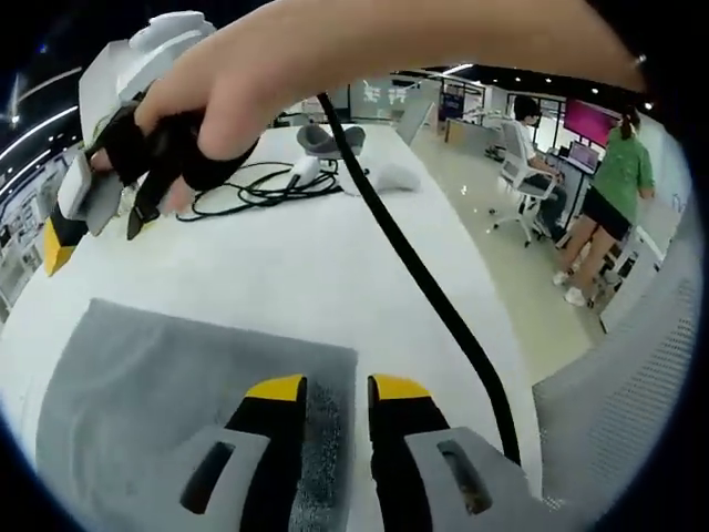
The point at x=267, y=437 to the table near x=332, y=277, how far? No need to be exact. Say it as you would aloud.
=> sixteen centimetres
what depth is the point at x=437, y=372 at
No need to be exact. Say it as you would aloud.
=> fourteen centimetres
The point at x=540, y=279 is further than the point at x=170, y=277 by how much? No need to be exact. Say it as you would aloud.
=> one hundred twenty-one centimetres
